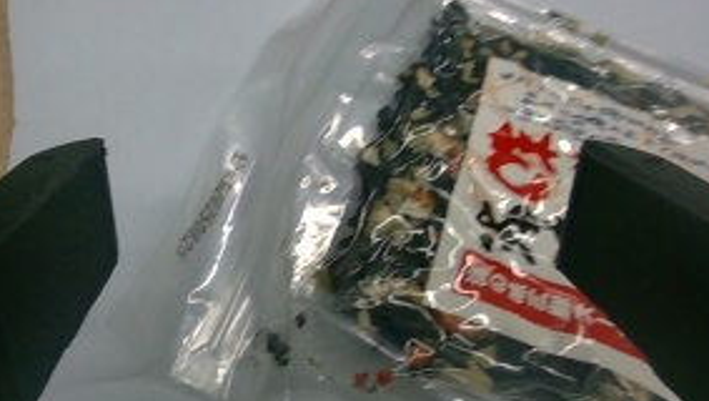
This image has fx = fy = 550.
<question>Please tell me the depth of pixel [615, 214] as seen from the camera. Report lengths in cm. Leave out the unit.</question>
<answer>9.4</answer>
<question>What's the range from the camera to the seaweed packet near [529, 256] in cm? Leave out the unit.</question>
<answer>15.5</answer>
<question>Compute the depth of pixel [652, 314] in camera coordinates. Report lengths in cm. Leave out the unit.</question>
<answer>8.7</answer>
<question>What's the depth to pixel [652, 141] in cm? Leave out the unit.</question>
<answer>19.2</answer>
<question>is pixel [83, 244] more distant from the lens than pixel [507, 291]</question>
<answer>No</answer>
